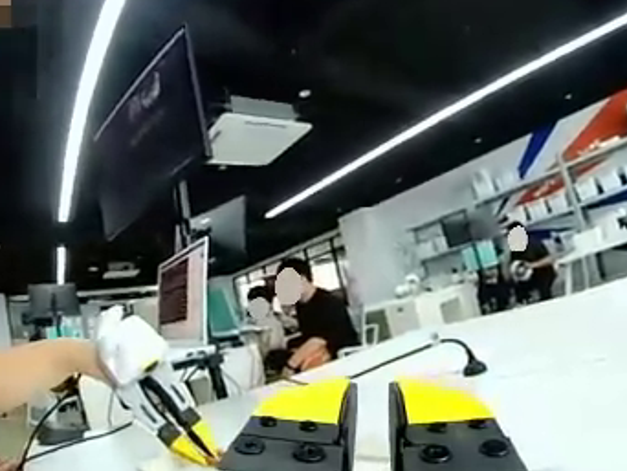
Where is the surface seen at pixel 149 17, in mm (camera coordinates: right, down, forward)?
(-1222, -1478, 2235)

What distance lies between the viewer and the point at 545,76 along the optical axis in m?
3.493

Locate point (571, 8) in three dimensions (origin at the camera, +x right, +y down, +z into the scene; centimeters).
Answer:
(222.2, -202.1, 241.8)

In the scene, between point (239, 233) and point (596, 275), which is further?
point (596, 275)

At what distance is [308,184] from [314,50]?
2.307 metres

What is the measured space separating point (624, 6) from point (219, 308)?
421.4 cm

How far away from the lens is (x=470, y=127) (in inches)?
174.85

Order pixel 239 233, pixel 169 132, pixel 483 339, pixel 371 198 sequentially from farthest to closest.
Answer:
pixel 371 198 > pixel 239 233 > pixel 169 132 > pixel 483 339

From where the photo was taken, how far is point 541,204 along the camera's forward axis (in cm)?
432.4

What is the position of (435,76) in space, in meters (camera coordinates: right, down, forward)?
(1.150, -1.547, 3.380)

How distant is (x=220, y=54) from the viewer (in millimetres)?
2774

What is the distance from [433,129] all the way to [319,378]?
4.172 meters

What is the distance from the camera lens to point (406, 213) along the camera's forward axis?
19.058 ft

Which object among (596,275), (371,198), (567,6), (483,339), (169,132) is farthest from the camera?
(371,198)

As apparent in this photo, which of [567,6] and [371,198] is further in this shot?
[371,198]

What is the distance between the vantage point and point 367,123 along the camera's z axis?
4.055 metres

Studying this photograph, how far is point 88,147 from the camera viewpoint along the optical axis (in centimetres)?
329.2

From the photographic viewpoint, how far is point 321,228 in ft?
19.741

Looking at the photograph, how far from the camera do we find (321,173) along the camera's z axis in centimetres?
494.0

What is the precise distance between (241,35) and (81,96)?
4.234 ft

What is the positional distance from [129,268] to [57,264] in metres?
1.286

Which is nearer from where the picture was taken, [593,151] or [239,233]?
[239,233]

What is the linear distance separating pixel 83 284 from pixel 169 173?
19.269 ft
